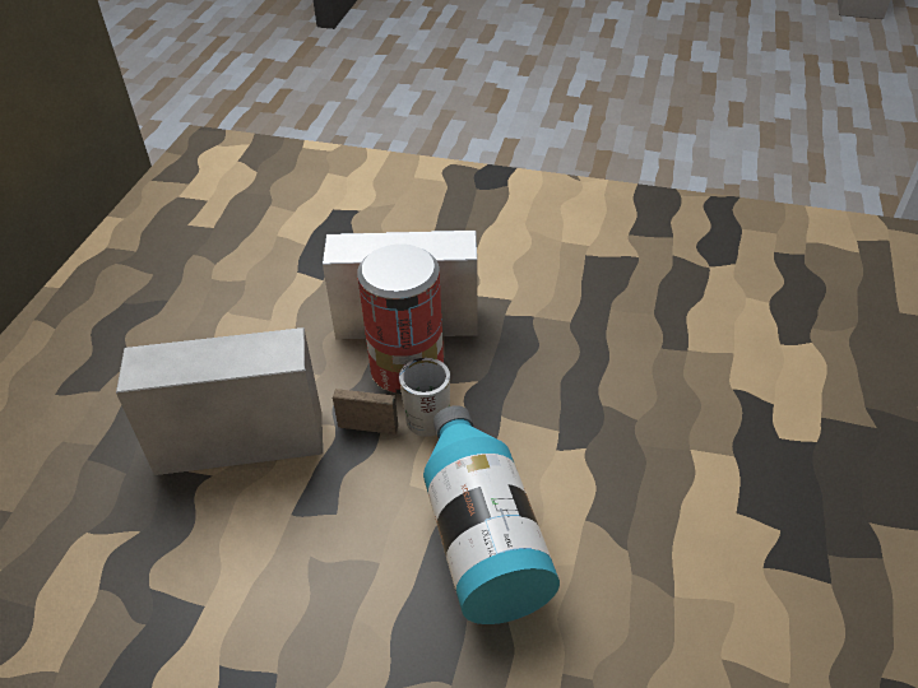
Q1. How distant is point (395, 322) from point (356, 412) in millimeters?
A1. 84 mm

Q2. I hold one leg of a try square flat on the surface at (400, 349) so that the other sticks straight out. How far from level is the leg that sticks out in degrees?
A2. 0 deg

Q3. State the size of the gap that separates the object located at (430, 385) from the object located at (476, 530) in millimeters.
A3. 12 mm

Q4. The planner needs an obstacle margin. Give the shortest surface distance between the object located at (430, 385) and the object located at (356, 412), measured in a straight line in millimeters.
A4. 6 mm

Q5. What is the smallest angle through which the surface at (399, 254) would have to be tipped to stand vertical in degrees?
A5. 90 deg

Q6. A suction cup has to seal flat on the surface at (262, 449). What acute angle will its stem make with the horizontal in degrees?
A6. 0 deg

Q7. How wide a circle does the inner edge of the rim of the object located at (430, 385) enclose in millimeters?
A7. 35 mm

